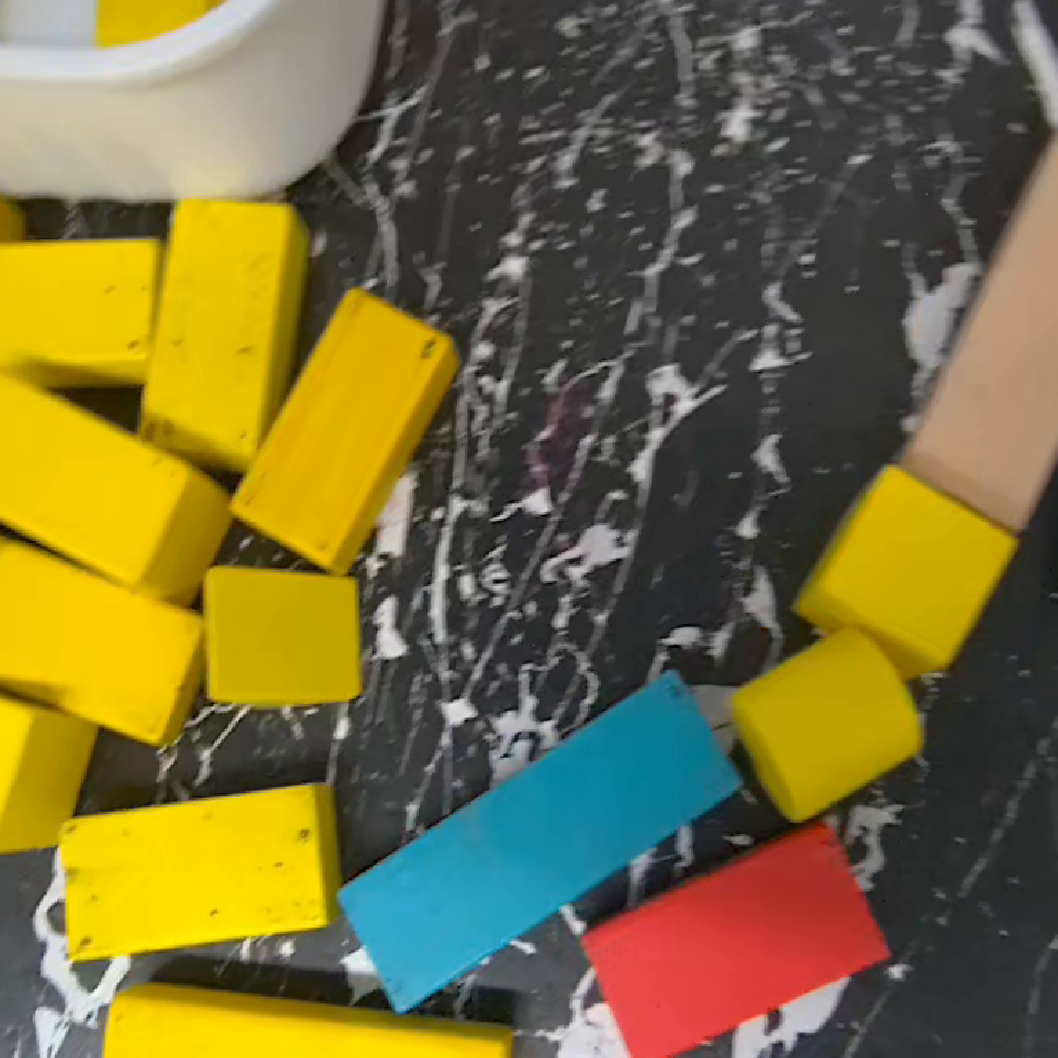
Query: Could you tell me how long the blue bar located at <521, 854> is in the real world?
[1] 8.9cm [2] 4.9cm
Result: [1]
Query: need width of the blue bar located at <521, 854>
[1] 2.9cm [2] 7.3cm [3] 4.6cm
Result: [1]
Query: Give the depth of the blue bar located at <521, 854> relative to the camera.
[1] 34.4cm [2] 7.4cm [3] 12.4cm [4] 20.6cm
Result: [4]
